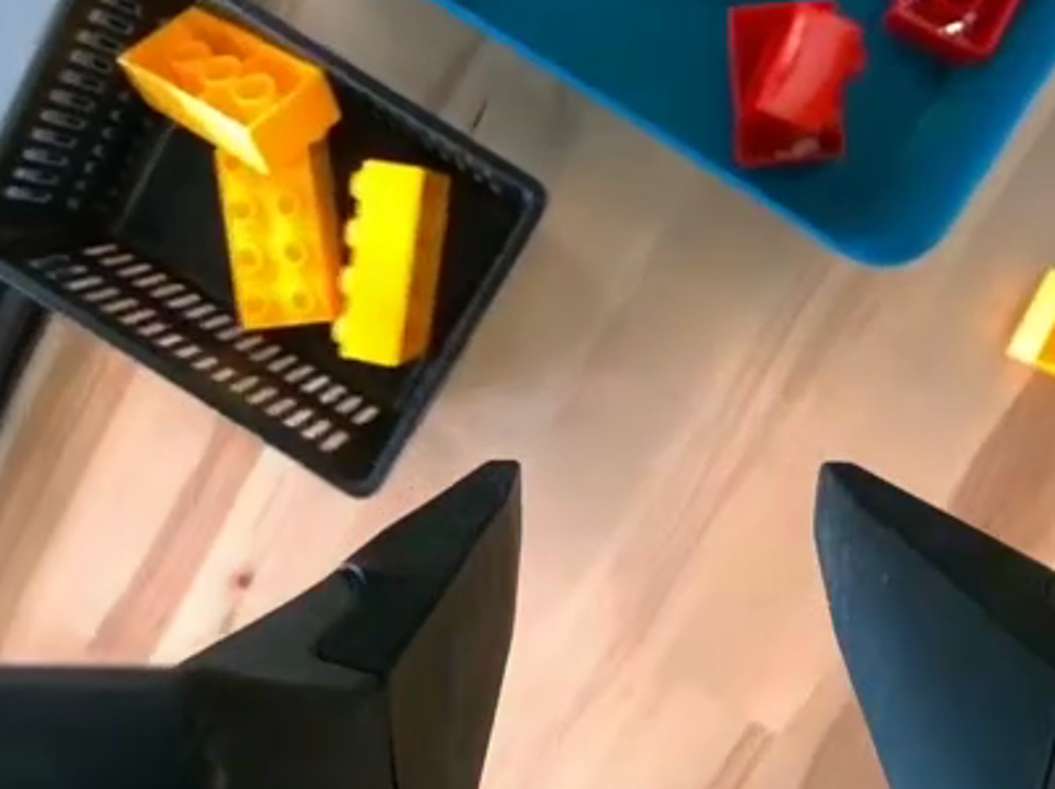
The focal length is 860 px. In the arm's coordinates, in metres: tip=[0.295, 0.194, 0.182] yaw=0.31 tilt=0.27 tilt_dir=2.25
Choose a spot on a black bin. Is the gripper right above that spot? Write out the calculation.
Black bin: pixel (103, 272)
Spot straight below the gripper: (691, 357)
Error right in the picture ≈ -0.199 m
Error up in the picture ≈ 0.030 m
Picture right, in the arm's axes = (cos(yaw), sin(yaw)) = (cos(0.31), sin(0.31)) = (0.952, 0.305)
Picture up, in the arm's axes = (-sin(yaw), cos(yaw)) = (-0.305, 0.952)
Move = error right · picture right + error up · picture up = -0.199 · (0.952, 0.305) + 0.030 · (-0.305, 0.952) = (-0.199, -0.032) m
Target = tip + move = (0.295, 0.194) + (-0.199, -0.032) = (0.096, 0.162) m
Length of the move = √((-0.199)² + (-0.032)²) = 0.202 m
Lined up (within 0.02 m)? 0.202 ≥ 0.02, so no
